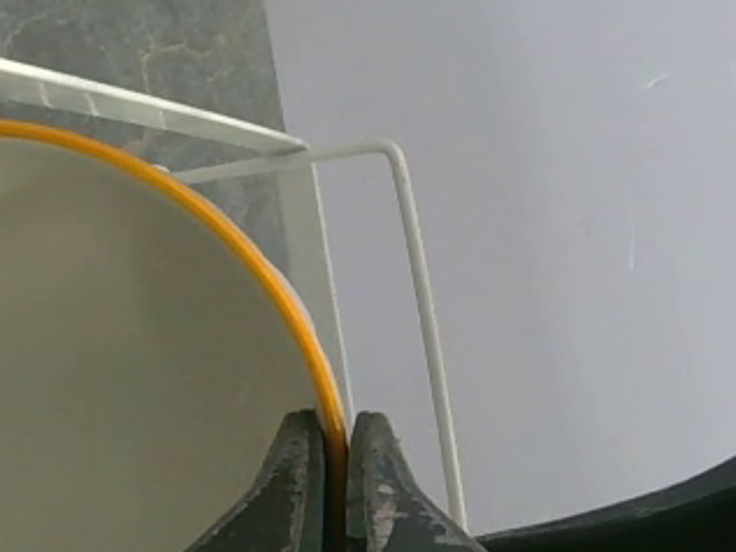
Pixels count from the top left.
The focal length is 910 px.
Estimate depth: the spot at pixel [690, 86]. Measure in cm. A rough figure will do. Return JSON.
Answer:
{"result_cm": 63}
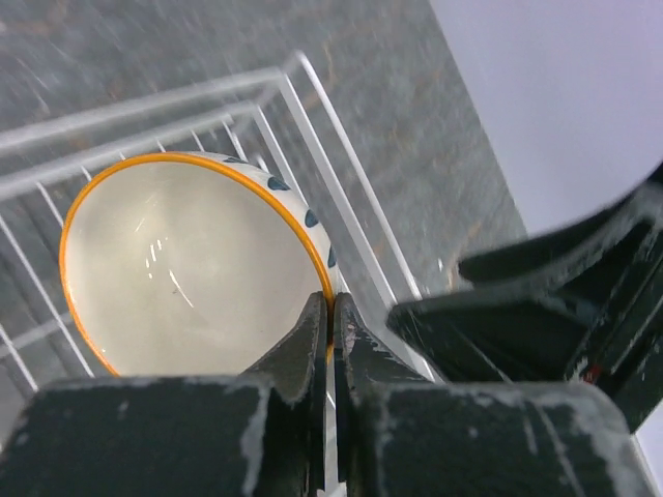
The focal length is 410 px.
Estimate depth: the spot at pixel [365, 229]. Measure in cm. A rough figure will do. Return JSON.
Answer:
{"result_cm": 43}
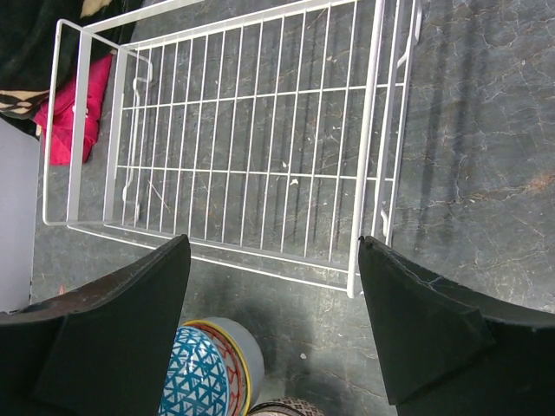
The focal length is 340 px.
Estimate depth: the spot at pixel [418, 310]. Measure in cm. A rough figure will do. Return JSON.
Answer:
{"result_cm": 9}
